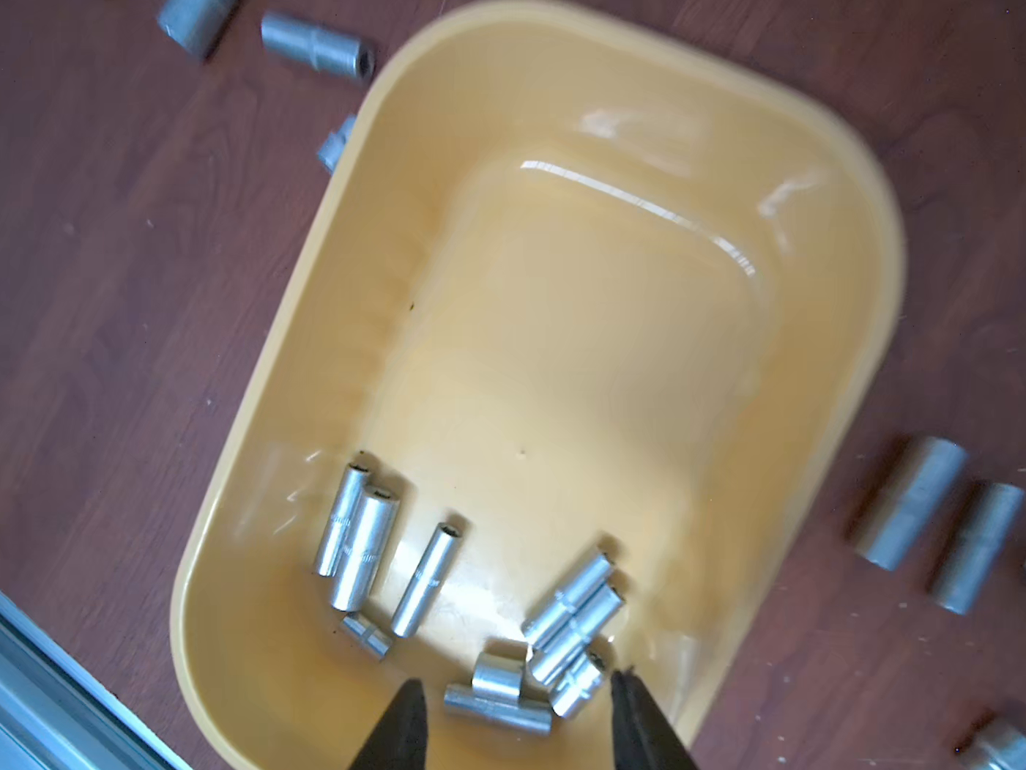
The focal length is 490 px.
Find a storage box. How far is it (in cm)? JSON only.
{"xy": [570, 339], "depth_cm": 20.2}
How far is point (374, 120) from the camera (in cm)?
15.2
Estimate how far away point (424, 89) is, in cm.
15.7
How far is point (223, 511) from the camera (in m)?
0.16
